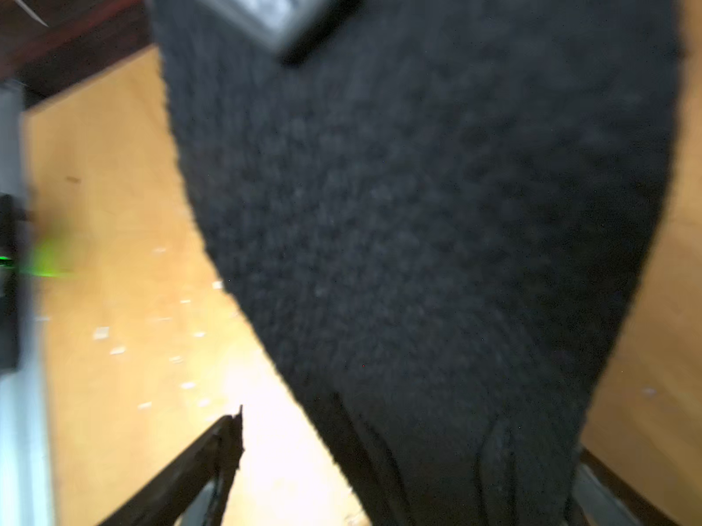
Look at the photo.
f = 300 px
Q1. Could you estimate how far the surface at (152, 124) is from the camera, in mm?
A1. 367 millimeters or so.

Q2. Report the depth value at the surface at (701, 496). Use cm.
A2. Depth: 14.5 centimeters.

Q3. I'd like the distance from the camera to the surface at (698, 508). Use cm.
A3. The depth is 14.4 centimeters.

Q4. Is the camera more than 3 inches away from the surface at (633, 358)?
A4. Yes

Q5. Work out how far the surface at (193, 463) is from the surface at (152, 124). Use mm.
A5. Close to 401 millimeters.

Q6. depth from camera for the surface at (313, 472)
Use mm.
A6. Looks like 193 millimeters.

